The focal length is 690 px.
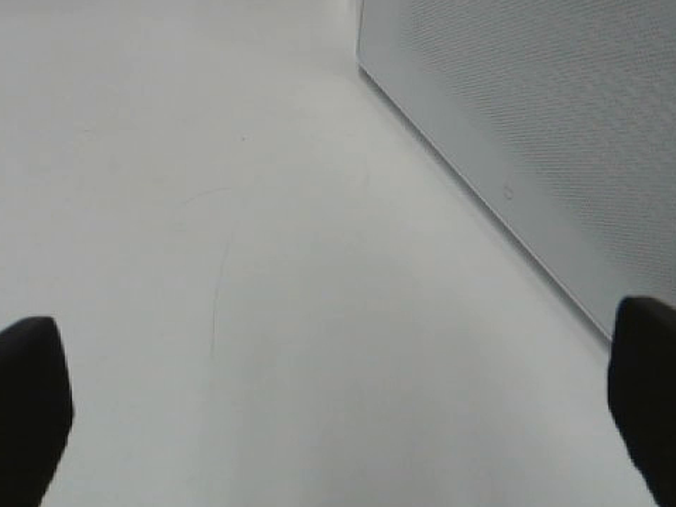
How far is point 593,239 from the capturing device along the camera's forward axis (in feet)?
1.19

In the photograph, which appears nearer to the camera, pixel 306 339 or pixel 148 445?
pixel 148 445

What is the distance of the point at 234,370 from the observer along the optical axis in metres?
0.38

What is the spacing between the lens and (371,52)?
20.26 inches

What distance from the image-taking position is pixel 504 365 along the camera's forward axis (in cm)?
39.1

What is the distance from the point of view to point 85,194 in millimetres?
452

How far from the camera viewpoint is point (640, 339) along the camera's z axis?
112 mm

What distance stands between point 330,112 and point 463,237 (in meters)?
0.14

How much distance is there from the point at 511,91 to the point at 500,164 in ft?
0.17

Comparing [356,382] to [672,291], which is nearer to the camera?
[672,291]

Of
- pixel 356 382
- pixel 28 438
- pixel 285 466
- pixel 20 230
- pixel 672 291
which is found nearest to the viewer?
pixel 28 438

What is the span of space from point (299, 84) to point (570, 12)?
25.1 cm

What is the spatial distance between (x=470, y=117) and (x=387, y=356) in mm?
155

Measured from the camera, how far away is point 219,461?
0.35 meters

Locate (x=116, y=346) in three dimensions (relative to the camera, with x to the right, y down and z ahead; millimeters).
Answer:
(-120, 50, 386)

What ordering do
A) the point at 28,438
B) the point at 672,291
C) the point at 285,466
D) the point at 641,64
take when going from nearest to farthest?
the point at 28,438 < the point at 641,64 < the point at 672,291 < the point at 285,466

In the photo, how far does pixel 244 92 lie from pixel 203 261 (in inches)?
6.28

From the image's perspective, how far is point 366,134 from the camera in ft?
1.63

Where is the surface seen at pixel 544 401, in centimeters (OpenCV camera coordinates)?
(11.0, 7.9, 38.0)

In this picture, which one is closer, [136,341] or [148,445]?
[148,445]

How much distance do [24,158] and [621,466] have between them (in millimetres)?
405

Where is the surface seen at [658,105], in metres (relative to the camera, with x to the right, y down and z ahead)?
(0.136, -0.063, 0.293)

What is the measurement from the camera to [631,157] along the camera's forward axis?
317 mm
